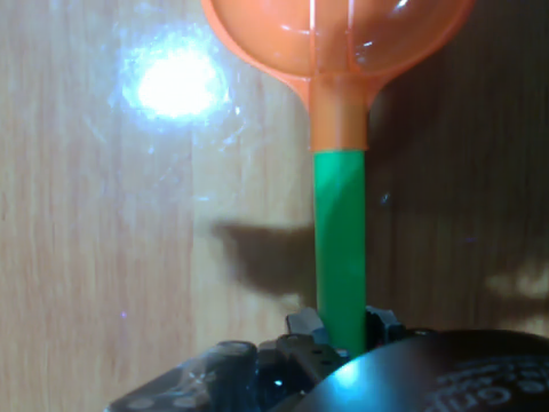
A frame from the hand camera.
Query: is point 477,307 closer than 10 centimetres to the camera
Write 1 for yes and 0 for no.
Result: 0
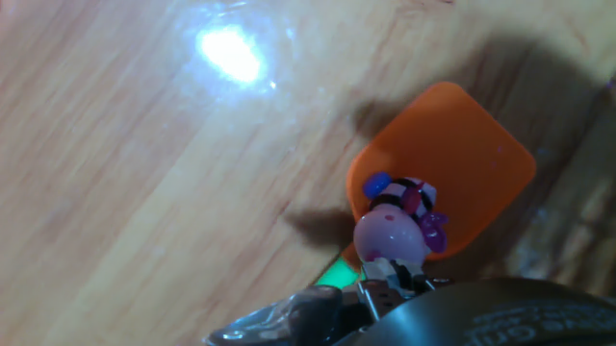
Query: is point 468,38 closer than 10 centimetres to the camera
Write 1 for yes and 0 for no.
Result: 0
